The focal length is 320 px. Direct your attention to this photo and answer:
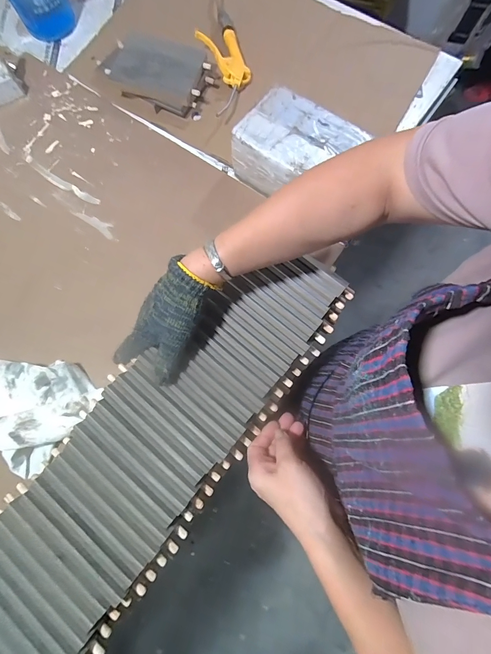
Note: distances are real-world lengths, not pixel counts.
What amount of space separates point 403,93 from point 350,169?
2.043ft

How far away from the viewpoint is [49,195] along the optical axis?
0.566 m

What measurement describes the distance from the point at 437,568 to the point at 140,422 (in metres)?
0.301

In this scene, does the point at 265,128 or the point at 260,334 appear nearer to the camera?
the point at 260,334

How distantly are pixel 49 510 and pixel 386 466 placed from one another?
355 mm

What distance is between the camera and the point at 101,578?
0.333 m

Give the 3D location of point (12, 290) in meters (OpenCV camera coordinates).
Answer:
(-0.380, -0.059, 0.520)

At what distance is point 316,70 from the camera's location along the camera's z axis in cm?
70.9

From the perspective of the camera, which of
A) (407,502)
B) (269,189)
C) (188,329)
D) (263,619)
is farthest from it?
(263,619)

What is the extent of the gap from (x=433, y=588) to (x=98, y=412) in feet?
1.124

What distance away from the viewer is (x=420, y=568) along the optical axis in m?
0.186

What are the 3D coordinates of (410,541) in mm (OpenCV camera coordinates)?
(102, 132, 197)

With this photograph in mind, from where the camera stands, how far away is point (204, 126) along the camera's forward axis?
0.611 m

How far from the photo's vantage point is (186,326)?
0.340 metres

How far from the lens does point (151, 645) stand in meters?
1.189

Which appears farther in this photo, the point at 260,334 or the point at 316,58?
the point at 316,58

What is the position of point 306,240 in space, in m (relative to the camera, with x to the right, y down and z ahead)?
(0.060, -0.086, 0.317)

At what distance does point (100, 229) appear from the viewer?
21.44 inches

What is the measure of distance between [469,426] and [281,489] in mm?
181

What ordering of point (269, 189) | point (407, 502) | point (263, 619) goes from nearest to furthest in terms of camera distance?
point (407, 502), point (269, 189), point (263, 619)

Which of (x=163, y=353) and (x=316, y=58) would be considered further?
(x=316, y=58)

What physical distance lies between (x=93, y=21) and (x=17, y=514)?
97.7 cm

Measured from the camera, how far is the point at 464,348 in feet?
0.671
